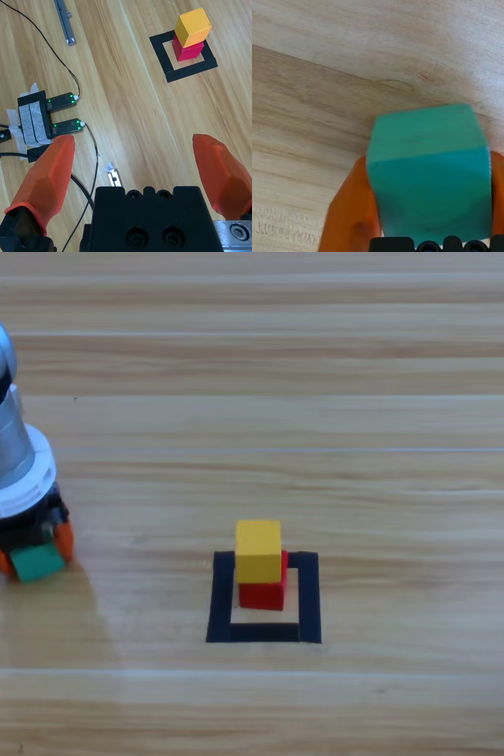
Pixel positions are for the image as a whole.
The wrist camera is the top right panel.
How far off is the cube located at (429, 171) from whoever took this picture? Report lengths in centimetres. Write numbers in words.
Ten centimetres

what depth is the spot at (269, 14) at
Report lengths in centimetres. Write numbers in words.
Thirteen centimetres

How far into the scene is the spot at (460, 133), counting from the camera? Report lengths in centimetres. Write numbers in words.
Eleven centimetres

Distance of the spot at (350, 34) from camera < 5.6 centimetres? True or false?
False

